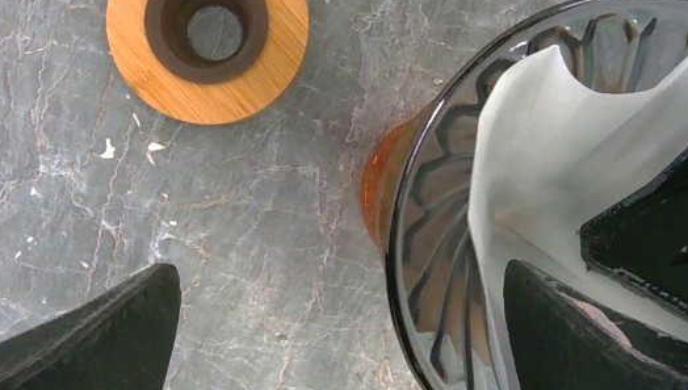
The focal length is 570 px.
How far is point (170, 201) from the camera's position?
31.0cm

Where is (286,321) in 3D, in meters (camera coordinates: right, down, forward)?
(-0.032, 0.071, 0.317)

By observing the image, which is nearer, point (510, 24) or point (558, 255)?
point (558, 255)

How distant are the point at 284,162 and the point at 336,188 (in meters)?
0.03

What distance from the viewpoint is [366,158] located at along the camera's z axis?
0.31 m

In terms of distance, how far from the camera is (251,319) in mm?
316

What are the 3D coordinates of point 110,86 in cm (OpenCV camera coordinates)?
(-12.5, -5.8, 30.5)

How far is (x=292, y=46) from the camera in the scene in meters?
0.28

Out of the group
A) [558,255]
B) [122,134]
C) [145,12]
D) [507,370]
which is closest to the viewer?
[507,370]

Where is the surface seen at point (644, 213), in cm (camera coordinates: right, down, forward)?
(7.8, 0.5, 14.7)

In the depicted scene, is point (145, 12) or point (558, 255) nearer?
point (558, 255)

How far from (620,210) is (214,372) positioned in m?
0.24

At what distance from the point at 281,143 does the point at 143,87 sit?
76 millimetres

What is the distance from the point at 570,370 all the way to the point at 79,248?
0.28 meters

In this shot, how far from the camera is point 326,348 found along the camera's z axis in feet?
1.05

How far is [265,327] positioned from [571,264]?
0.645ft

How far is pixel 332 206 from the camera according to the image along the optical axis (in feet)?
1.03

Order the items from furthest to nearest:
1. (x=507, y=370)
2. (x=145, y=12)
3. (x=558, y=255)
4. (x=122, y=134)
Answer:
(x=122, y=134) > (x=145, y=12) > (x=558, y=255) > (x=507, y=370)

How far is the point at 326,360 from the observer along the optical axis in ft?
1.05

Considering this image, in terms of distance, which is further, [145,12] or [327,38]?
[327,38]

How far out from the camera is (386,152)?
30.7 cm

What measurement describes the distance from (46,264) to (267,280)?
4.74 inches

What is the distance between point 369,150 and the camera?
314 millimetres
